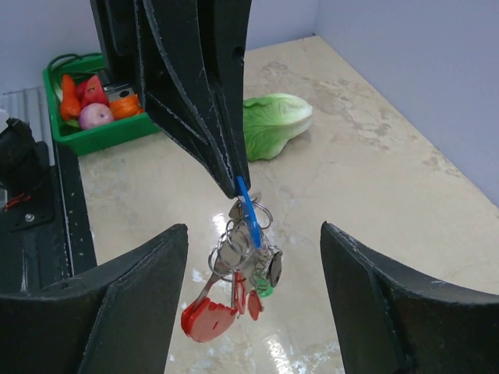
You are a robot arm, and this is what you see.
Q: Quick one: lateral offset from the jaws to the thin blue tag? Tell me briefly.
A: Close to 0.1 inches left.
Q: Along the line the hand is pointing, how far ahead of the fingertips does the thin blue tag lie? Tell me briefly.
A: Still 0.7 inches.
